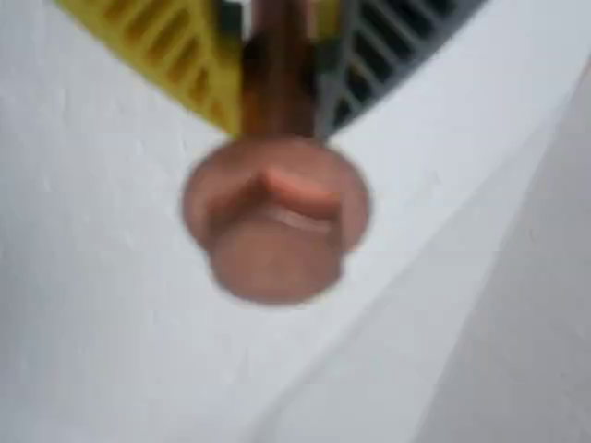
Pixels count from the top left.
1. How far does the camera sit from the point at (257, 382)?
11.7 inches
